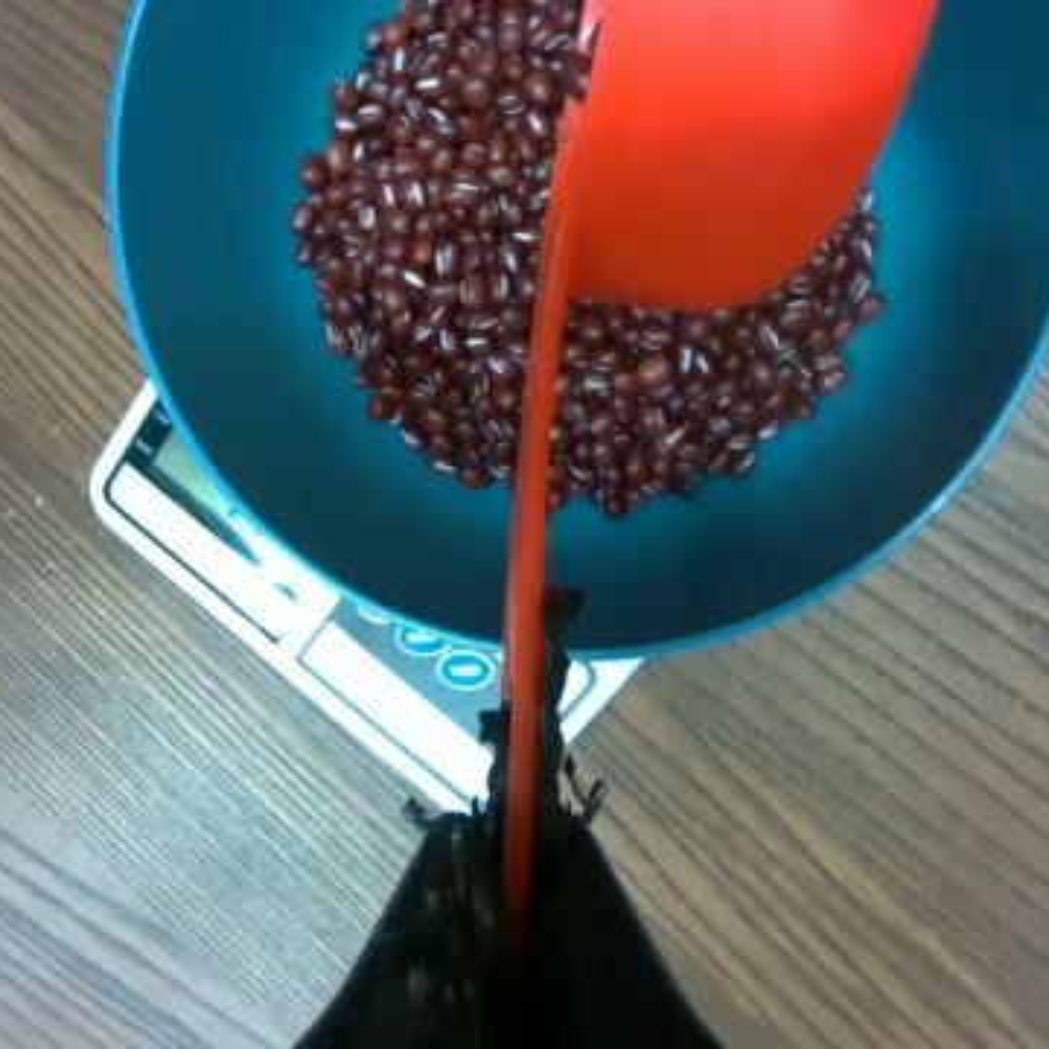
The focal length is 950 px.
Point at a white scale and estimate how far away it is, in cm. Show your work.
Position in the image: (406, 686)
Opposite edges: (110, 444), (477, 737)
Size in the image = √((477 − 110)² + (737 − 444)²) = 470 px
Real size ≈ 13.2 cm
Distance from the camera = focal length × real size ÷ size in the image = 950 × 13.2 ÷ 470 = 26.7 cm
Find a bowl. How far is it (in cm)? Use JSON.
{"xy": [715, 563], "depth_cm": 19.1}
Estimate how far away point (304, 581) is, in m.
0.262
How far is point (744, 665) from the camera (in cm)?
26.6
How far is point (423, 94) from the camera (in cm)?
20.2
